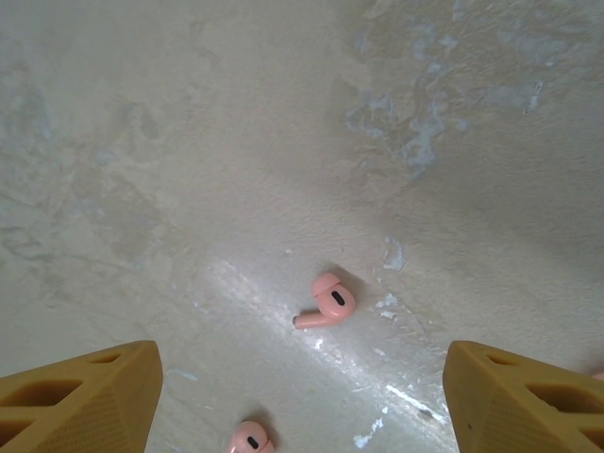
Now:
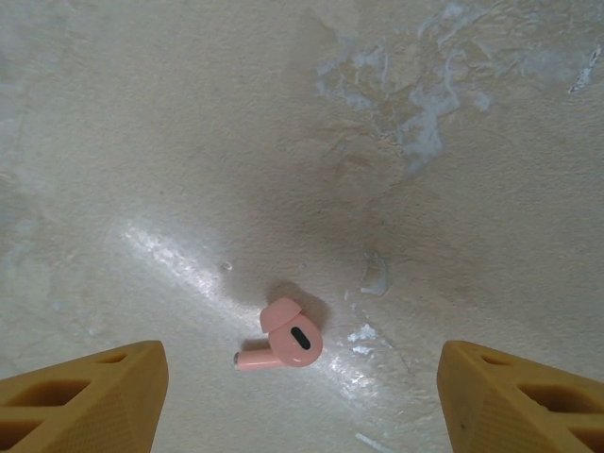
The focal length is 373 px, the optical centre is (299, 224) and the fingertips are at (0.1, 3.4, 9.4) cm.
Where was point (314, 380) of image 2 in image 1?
[353, 340]
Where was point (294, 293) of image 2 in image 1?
[336, 270]
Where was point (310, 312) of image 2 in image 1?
[347, 284]
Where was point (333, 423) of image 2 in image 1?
[369, 376]
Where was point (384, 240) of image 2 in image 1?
[398, 228]
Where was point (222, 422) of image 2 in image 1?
[285, 375]
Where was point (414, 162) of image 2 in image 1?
[416, 170]
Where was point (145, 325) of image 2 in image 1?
[233, 298]
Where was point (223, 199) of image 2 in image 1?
[286, 205]
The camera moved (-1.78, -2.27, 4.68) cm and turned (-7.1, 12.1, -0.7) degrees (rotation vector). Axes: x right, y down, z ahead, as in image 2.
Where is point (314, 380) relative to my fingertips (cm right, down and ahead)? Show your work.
Match in image 1: (353, 340)
Lens distortion: small
With the camera's turn undone = (353, 340) rotated by (7.1, -12.1, 0.7) degrees = (272, 290)
Parallax in y = 290 - 380 = -90 px
Pixels from centre = 290 - 224 = 66 px
Depth = (focal length × move down - pixels from centre × move ahead) / parallax = (373 × (-2.27) - 66 × 4.68) / (-90) = (-846.71 - 308.88) / (-90) = -1155.59 / (-90) = 12.8 cm
Right of the camera = (x - centre x) × depth / focal length = (314 - 299) × 12.8 / 373 = 0.5 cm
Down from the camera = (y - centre y) × depth / focal length = (380 - 224) × 12.8 / 373 = 5.4 cm
Offset = (right, down, depth) - fingertips = (0.5, 5.4, 12.8) - (0.1, 3.4, 9.4) = (0.4, 2.0, 3.4) cm
Between the fingers? no
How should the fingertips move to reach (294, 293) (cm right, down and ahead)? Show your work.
Match in image 1: (336, 270)
Lens distortion: small
With the camera's turn undone = (336, 270) rotated by (7.1, -12.1, 0.7) degrees = (257, 223)
Parallax in y = 223 - 293 = -70 px
Pixels from centre = 223 - 224 = -1 px
Depth = (focal length × move down - pixels from centre × move ahead) / parallax = (373 × (-2.27) - (-1) × 4.68) / (-70) = (-846.71 - (-4.68)) / (-70) = -842.03 / (-70) = 12.0 cm
Right of the camera = (x - centre x) × depth / focal length = (294 - 299) × 12.0 / 373 = -0.2 cm
Down from the camera = (y - centre y) × depth / focal length = (293 - 224) × 12.0 / 373 = 2.2 cm
Offset = (right, down, depth) - fingertips = (-0.2, 2.2, 12.0) - (0.1, 3.4, 9.4) = (-0.3, -1.2, 2.6) cm
Between the fingers? no
